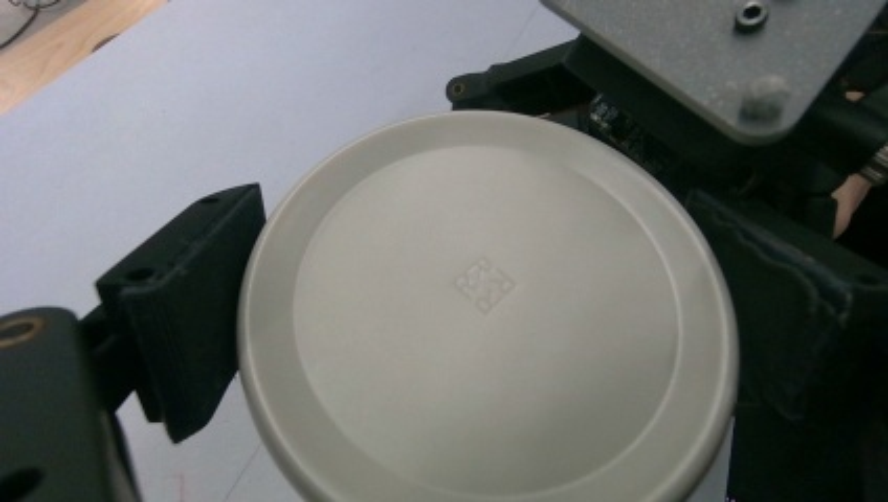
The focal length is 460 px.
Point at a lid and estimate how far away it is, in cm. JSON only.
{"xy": [486, 304], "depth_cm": 7.3}
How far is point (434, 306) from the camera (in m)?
0.07
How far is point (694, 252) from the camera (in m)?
0.07
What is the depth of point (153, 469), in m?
0.20
